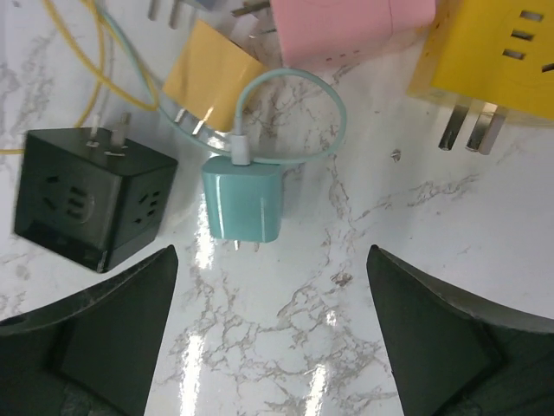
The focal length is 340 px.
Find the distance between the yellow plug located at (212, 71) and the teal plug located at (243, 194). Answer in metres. Around 0.065 m, point to point.
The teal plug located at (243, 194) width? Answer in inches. Something like 1.6 in.
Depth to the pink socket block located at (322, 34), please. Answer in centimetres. 13.0 cm, roughly.
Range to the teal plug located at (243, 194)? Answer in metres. That's 0.179 m.
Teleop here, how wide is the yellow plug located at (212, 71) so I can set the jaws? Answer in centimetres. Best guess: 3.7 cm.
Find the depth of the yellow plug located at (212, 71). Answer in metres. That's 0.172 m.
